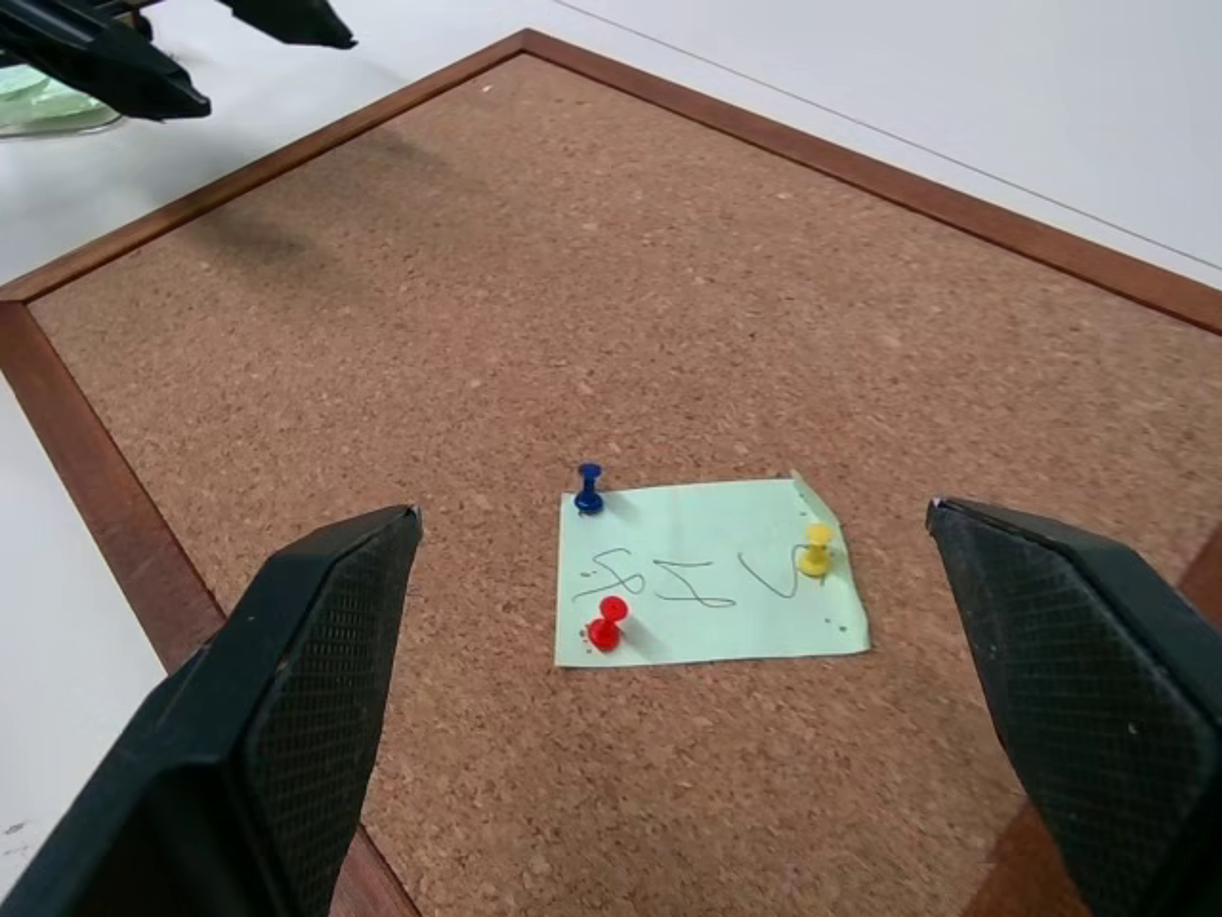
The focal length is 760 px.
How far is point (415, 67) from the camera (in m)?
0.429
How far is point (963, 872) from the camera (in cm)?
14.4
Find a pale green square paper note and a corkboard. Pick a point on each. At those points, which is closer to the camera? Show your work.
Pale green square paper note: pixel (697, 558), depth ≈ 19.1 cm
Corkboard: pixel (545, 276), depth ≈ 26.8 cm
Comparison: 19.1 < 26.8
Answer: pale green square paper note
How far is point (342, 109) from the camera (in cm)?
40.7
